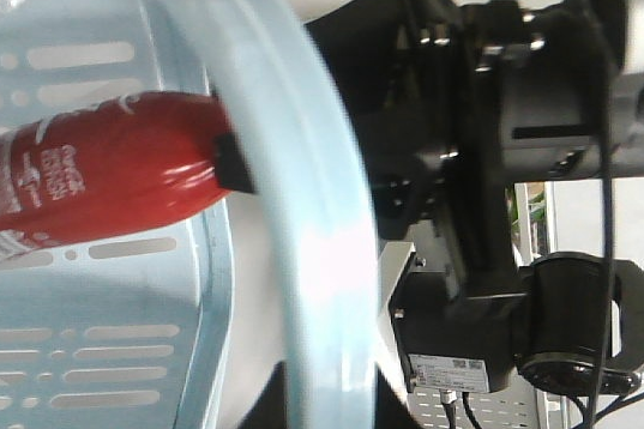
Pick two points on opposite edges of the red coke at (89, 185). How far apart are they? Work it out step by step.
Physical span ~ 4.3 cm
Opposite edges: (73, 111), (101, 240)
Span in pixels = sqrt((101 - 73)**2 + (240 - 111)**2) = 132 px
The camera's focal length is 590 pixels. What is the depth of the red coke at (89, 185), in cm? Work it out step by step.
Distance = focal length * physical span / span in pixels = 590 * 4.3 / 132 = 19.2 cm
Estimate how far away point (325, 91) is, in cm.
7.8
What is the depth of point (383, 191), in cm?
19.8
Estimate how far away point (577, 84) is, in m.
0.204
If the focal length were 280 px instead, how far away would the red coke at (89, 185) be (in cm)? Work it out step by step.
Distance = focal length * physical span / span in pixels = 280 * 4.3 / 132 = 9.1 cm
